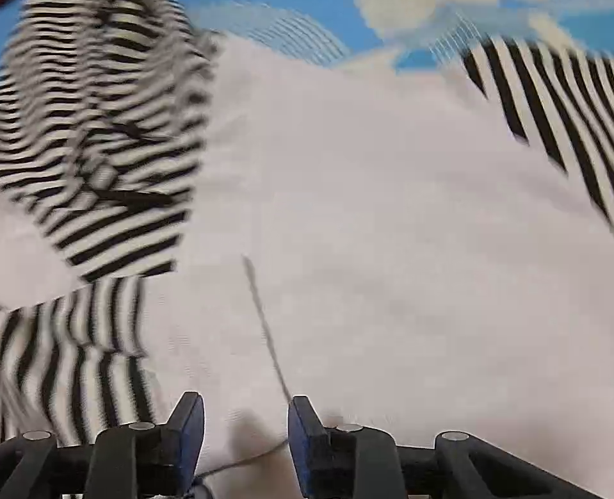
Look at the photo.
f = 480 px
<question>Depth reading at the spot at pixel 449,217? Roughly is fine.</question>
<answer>0.24 meters.</answer>
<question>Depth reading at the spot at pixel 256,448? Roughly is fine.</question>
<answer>0.20 meters.</answer>
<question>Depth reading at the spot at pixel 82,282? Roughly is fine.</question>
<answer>0.26 meters.</answer>
